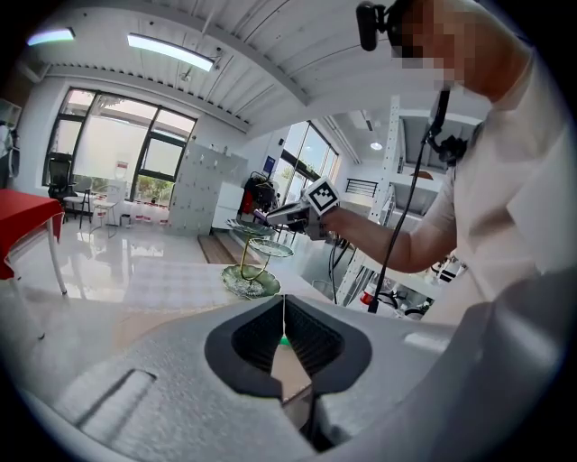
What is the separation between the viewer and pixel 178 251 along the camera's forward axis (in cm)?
186.3

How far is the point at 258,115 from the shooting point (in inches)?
94.59

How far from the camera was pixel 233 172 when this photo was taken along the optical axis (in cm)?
274.2

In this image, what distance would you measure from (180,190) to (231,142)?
1.638 meters

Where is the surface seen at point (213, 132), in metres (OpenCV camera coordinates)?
(-1.628, -2.173, 2.460)

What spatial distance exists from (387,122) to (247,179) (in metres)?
4.878

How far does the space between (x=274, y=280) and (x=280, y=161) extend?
4391 mm

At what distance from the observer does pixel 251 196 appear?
3158 millimetres

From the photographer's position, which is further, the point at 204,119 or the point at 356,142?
the point at 356,142

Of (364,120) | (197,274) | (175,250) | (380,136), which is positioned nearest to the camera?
(197,274)

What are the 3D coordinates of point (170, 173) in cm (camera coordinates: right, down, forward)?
(-262.4, -126.6, 243.6)

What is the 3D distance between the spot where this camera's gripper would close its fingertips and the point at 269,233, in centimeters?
35.6

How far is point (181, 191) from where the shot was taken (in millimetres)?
2193

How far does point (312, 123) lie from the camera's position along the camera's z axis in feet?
14.606

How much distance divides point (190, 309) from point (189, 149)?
2866 mm

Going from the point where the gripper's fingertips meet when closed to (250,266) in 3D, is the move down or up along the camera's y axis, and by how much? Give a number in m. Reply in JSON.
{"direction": "down", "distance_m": 0.130}

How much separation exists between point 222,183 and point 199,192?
501 mm

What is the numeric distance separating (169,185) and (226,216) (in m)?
1.594

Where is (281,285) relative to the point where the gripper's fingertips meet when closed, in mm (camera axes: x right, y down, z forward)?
(-29, 226, 535)

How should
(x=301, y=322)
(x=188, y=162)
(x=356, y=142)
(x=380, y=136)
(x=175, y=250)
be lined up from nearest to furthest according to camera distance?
(x=301, y=322) → (x=175, y=250) → (x=188, y=162) → (x=380, y=136) → (x=356, y=142)

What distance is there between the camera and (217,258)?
6.399 ft

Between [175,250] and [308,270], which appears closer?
[175,250]

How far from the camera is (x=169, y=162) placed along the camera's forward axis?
2.345 meters

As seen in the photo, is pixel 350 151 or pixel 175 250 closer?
pixel 175 250

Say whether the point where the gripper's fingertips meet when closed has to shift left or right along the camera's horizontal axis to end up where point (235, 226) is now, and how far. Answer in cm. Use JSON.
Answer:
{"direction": "left", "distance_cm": 16.9}

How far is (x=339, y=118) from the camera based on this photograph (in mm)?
4058

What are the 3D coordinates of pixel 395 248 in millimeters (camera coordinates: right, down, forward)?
(267, 48, 280)
